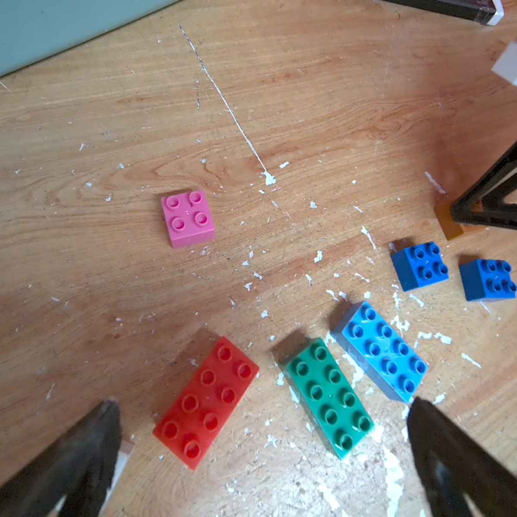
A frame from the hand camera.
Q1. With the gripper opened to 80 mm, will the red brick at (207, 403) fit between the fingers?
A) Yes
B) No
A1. A

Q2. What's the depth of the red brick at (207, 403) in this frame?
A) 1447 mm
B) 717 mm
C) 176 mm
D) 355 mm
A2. C

